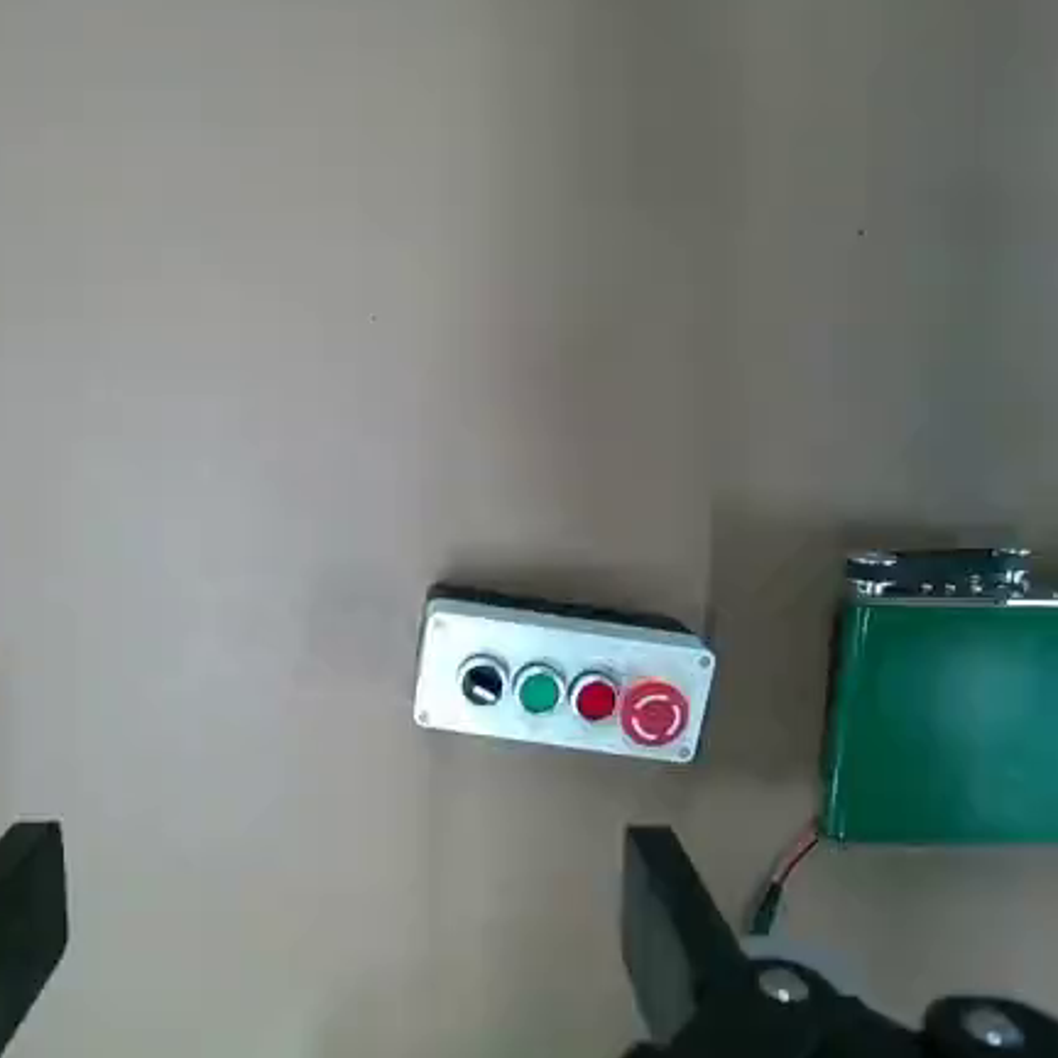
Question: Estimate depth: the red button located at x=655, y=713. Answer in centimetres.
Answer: 54 cm

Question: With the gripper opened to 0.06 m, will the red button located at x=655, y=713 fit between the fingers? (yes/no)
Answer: Yes

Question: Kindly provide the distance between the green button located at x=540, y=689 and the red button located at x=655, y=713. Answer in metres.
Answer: 0.07 m

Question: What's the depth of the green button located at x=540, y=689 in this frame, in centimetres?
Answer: 55 cm

